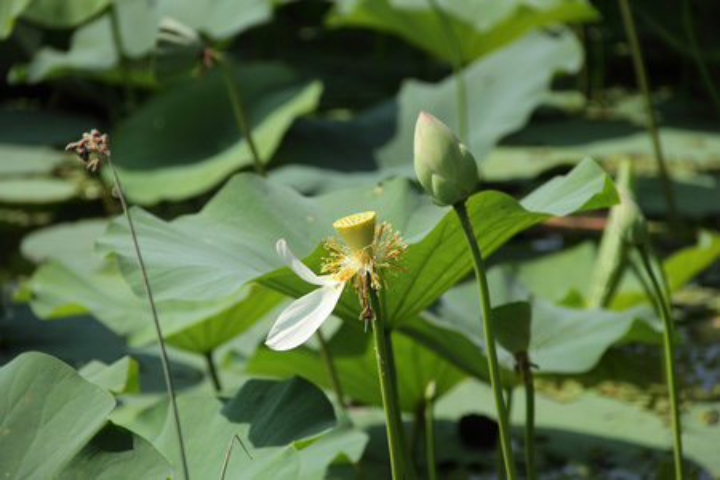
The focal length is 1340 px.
the dried seed head broader than 50 mm
Yes or no?
no
Give me the range from the camera to the white lotus petal located at [303, 319].
approx. 1084 mm
